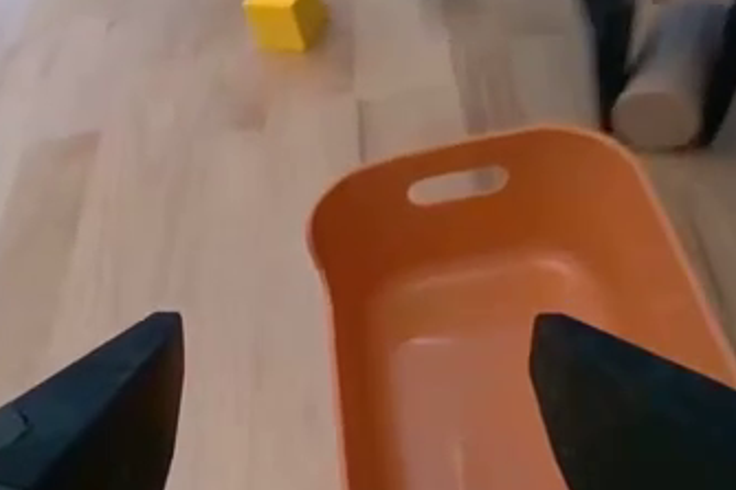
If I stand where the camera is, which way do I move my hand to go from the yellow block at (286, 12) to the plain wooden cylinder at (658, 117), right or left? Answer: right
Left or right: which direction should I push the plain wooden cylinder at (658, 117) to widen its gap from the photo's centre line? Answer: right
